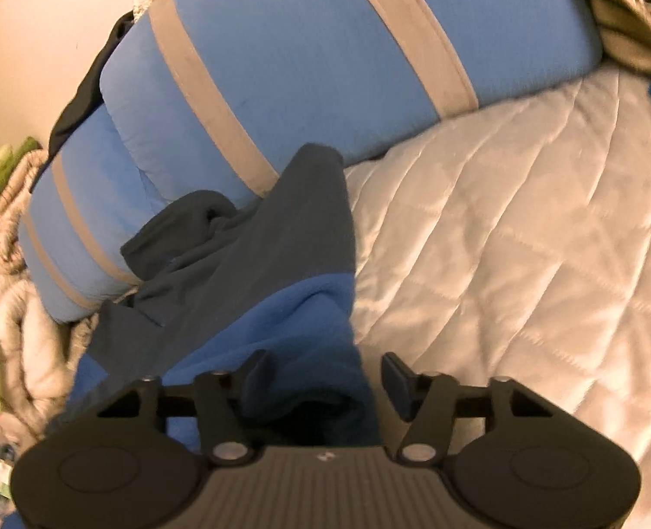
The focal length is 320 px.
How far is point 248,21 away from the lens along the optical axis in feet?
0.786

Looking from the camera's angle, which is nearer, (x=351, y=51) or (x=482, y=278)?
(x=482, y=278)

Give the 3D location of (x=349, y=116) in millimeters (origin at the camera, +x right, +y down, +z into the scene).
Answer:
(23, -140, 281)

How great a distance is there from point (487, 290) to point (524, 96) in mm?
210

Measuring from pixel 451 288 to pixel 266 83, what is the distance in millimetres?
252

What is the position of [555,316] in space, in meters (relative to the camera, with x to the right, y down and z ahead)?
(0.109, 0.023, 0.122)

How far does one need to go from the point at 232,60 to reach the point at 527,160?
0.279 meters

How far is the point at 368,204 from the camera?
0.841ft

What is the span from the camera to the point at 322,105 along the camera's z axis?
0.915 ft

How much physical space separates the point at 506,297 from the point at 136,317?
405 mm

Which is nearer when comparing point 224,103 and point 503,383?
point 503,383

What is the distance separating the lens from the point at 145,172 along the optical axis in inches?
15.31

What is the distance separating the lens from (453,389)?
3.24 inches

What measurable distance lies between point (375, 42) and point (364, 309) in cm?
22.3

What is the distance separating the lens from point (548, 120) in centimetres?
19.3

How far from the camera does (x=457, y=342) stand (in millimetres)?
153

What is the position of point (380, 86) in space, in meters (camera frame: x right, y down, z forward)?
(0.049, -0.160, 0.255)

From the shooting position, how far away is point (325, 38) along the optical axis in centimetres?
23.7

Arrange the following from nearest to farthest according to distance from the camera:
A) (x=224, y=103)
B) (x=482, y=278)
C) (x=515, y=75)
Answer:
(x=482, y=278) → (x=515, y=75) → (x=224, y=103)

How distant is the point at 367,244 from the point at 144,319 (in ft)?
0.954

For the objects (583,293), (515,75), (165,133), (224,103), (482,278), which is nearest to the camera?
(583,293)

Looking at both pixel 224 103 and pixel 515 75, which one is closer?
pixel 515 75

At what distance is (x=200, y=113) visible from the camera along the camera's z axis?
0.311 meters
